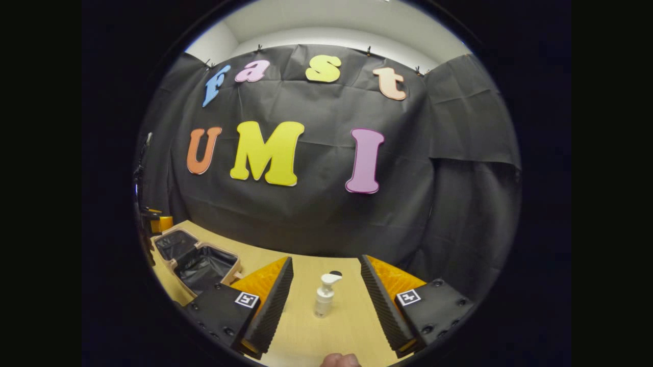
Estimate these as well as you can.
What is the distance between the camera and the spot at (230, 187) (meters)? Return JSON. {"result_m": 0.747}
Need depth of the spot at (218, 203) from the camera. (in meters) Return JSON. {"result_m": 0.774}
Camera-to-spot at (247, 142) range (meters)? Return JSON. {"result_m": 0.717}
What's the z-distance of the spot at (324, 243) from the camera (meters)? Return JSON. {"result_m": 0.826}
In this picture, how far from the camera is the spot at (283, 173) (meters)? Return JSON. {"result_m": 0.738}
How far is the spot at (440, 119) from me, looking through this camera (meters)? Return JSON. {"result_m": 0.708}
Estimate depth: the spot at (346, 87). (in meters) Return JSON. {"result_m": 0.666}
